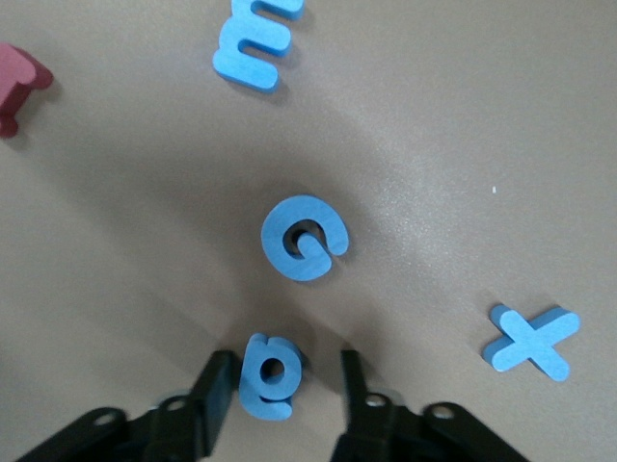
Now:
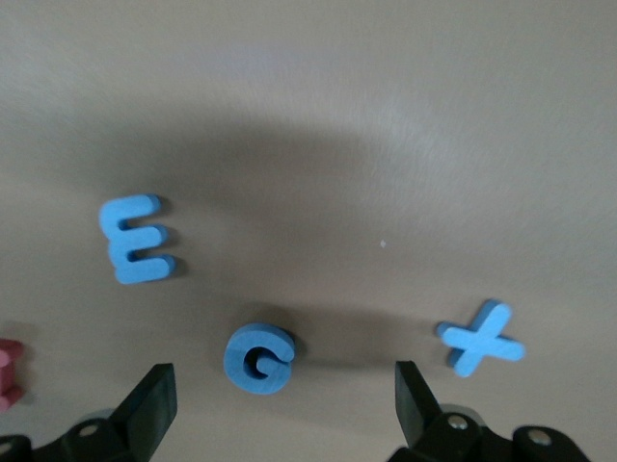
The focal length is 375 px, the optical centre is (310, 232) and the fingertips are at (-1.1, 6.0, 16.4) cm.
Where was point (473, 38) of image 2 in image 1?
out of view
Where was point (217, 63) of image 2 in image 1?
out of view
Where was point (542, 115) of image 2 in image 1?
out of view
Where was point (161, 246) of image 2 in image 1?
[278, 54]
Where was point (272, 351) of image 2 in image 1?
[324, 234]
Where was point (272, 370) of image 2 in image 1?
[313, 254]
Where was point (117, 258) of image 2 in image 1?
[227, 38]
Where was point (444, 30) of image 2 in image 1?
out of view
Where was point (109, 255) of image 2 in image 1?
[221, 30]
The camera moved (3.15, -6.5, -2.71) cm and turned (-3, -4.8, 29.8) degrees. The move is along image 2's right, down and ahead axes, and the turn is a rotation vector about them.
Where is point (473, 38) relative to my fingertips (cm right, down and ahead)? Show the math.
Match in image 1: out of view, so can't triangulate
Depth by eye: about 14.6 cm
Right of the camera: about 6.4 cm
Down from the camera: about -7.7 cm
From the fingertips = (right, down, depth) - fingertips = (6.4, -7.7, 14.6) - (-1.1, 6.0, 16.4) = (7.5, -13.7, -1.8) cm
Between the fingers? no
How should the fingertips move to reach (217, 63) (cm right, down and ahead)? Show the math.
Match in image 1: out of view, so can't triangulate
Depth by eye: about 14.8 cm
Right of the camera = (x - centre x) * depth / focal length = (217 - 310) * 14.8 / 375 = -3.7 cm
Down from the camera = (y - centre y) * depth / focal length = (63 - 232) * 14.8 / 375 = -6.7 cm
From the fingertips = (right, down, depth) - fingertips = (-3.7, -6.7, 14.8) - (-1.1, 6.0, 16.4) = (-2.6, -12.7, -1.6) cm
Between the fingers? no
